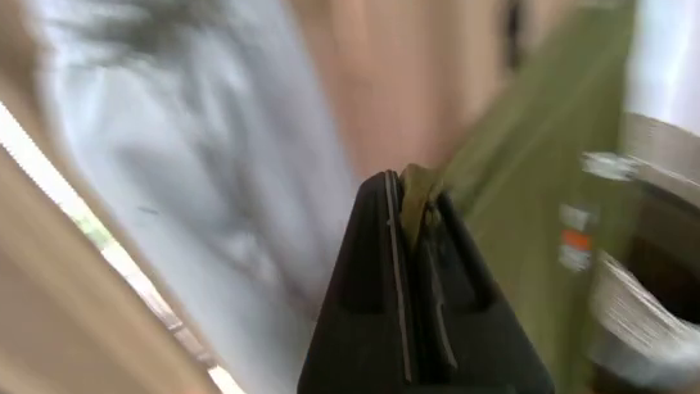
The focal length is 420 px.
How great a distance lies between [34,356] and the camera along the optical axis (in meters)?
0.694

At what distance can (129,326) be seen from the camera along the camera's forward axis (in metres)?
0.766

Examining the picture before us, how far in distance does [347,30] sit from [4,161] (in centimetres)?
50.6

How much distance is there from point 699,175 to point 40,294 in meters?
1.238

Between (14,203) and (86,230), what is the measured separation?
0.303ft

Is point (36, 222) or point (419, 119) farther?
point (419, 119)

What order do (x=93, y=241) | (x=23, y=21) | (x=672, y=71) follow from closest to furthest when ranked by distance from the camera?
(x=23, y=21)
(x=93, y=241)
(x=672, y=71)

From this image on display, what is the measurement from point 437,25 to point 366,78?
16.4cm

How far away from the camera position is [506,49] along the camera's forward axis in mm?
848

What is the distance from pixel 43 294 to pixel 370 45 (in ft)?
2.148

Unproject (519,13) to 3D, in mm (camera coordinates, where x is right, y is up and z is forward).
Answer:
(337, 366, 818)

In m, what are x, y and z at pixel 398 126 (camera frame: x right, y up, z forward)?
(0.097, 0.140, 0.829)

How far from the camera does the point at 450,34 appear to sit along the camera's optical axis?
773 millimetres

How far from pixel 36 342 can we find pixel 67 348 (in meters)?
0.049

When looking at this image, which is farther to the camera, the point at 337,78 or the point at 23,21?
the point at 337,78

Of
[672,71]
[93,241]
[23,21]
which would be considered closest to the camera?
[23,21]

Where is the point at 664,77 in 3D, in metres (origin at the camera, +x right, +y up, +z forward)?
(0.813, 0.309, 1.042)

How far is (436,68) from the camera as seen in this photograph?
31.45 inches

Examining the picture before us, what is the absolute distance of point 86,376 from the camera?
766mm

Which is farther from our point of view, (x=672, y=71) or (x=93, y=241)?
(x=672, y=71)

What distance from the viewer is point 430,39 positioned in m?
0.759

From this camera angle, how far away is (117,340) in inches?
30.27

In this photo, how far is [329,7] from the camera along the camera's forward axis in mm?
644
